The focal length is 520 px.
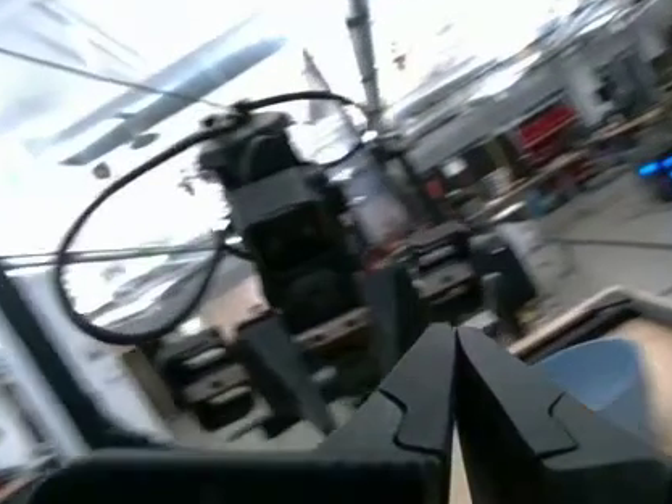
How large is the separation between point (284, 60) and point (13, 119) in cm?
185.4

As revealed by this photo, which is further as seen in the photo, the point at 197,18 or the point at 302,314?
the point at 197,18

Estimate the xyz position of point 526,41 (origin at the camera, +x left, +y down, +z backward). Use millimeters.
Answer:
(-1796, -1996, -4755)

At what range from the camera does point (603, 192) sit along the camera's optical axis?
523.7cm

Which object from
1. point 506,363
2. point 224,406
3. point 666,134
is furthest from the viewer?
point 666,134

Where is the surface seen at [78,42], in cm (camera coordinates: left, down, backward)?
(160.0, -131.8, -353.4)

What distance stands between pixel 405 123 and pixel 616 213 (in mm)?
2336

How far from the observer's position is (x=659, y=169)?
439.6 centimetres

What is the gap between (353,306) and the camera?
11.65 inches

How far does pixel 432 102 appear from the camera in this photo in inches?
199.46

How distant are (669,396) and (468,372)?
48.6 centimetres

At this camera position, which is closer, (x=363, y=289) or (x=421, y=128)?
(x=363, y=289)

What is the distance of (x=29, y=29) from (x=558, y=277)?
4.160 m

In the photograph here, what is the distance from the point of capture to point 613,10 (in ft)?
14.973

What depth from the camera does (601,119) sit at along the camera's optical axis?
4866 millimetres

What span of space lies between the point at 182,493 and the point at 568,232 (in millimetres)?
5804

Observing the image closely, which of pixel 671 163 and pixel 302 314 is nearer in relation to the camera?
pixel 302 314

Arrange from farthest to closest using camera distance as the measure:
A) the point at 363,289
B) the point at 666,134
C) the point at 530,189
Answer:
1. the point at 530,189
2. the point at 666,134
3. the point at 363,289

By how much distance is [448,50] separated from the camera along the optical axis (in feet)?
15.669

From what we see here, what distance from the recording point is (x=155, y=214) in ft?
15.412

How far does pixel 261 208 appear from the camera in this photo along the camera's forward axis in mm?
283

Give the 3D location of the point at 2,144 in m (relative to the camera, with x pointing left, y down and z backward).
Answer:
(2.181, -0.713, -3.776)

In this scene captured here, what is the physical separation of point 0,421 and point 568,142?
515.9 centimetres
